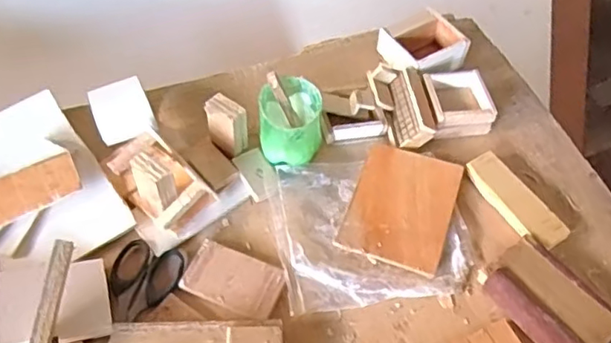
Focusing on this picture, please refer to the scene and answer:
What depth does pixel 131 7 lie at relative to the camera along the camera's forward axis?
0.93 meters

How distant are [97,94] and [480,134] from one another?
0.37m

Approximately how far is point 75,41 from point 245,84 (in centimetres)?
44.6

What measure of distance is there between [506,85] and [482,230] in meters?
0.19

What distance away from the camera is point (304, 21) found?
98.3 cm

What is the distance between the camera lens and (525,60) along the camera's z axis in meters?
1.10

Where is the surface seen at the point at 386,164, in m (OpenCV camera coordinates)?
(0.075, -0.007, 0.535)

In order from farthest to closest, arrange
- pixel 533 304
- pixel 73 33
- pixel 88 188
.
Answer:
pixel 73 33 → pixel 88 188 → pixel 533 304

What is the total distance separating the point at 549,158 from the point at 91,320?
1.425 ft

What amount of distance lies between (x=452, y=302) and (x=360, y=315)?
7.7cm

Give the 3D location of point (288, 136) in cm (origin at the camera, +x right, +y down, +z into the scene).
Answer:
(-1.5, -3.1, 50.2)

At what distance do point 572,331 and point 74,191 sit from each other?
0.42 meters

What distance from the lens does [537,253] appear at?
475 mm

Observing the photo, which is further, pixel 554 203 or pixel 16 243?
pixel 554 203

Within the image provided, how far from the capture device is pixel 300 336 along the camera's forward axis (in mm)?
446

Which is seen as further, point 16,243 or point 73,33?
point 73,33

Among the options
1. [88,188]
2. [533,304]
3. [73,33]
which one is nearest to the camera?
[533,304]

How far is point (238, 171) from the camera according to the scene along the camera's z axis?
0.53 metres

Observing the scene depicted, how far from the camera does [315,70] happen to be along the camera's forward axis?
2.025 feet

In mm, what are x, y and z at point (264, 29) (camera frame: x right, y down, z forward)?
(-70, -241, 977)

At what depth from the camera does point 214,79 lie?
606 millimetres

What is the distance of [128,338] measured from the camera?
0.42m
